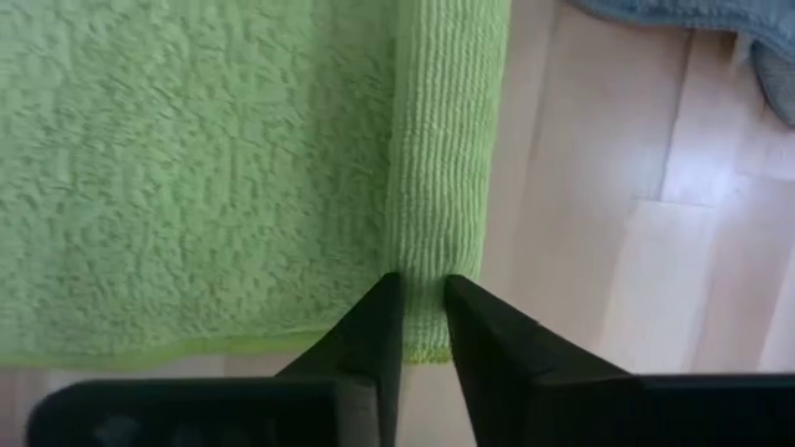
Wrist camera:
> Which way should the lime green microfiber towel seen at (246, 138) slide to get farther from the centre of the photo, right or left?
left
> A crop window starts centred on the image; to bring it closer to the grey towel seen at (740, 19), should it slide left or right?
right
